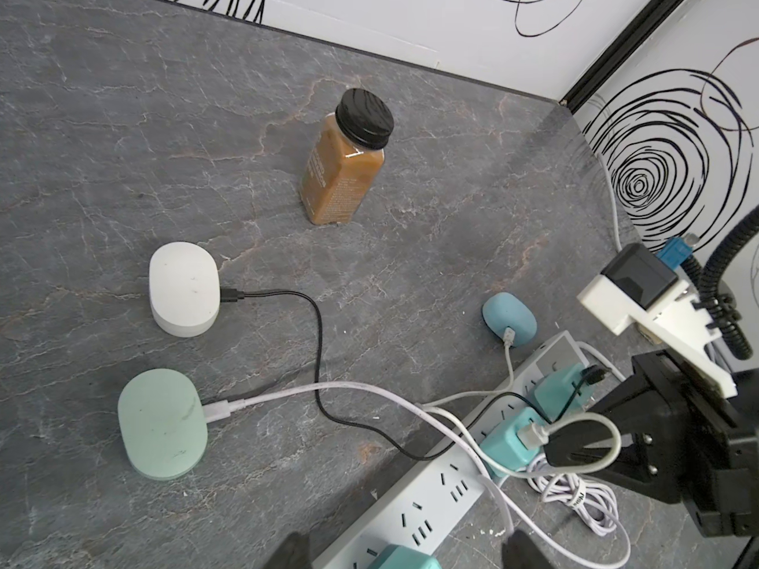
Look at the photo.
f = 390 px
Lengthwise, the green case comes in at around 60 mm.
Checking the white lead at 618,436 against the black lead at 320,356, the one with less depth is the white lead.
